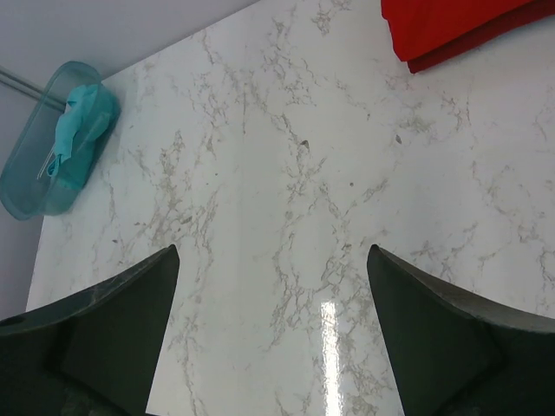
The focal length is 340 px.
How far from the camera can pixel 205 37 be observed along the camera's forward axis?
2.210 ft

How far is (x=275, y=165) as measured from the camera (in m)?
0.510

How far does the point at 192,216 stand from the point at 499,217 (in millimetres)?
433

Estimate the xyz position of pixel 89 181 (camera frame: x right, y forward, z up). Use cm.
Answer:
(-41.5, 75.1, 6.1)

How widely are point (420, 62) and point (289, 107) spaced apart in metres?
0.196

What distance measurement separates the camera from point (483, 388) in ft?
0.224

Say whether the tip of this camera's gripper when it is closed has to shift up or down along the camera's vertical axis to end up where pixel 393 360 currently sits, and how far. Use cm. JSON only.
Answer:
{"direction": "down", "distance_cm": 3.4}

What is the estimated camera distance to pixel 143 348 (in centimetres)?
11.1

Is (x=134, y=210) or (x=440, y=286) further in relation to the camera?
(x=134, y=210)

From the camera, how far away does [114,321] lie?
9.1 centimetres

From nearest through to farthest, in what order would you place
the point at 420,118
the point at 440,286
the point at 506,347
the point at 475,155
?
the point at 506,347, the point at 440,286, the point at 475,155, the point at 420,118

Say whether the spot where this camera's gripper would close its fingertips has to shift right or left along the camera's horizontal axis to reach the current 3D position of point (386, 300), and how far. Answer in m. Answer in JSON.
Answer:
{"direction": "right", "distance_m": 0.043}

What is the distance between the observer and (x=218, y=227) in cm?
53.5

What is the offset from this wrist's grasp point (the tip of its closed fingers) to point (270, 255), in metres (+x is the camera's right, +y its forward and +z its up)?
(-0.006, 0.327, -0.044)

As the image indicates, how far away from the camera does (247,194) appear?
52.3cm

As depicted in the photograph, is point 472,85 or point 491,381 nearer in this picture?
point 491,381

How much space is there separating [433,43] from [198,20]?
487 millimetres

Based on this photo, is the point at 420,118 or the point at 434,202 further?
the point at 420,118

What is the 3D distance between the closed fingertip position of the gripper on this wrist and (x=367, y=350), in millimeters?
292

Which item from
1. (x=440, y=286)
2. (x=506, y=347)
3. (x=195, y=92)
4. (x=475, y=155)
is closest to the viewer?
(x=506, y=347)

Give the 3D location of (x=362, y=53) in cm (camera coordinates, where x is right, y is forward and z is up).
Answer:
(12.5, 48.4, 22.3)

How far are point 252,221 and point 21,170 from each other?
26.36 inches

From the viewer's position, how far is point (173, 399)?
1.632 feet

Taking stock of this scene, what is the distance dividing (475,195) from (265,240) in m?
0.268

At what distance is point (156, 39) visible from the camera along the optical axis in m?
0.719

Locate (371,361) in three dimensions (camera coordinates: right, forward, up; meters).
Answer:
(0.107, 0.378, -0.172)

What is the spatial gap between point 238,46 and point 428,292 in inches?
24.62
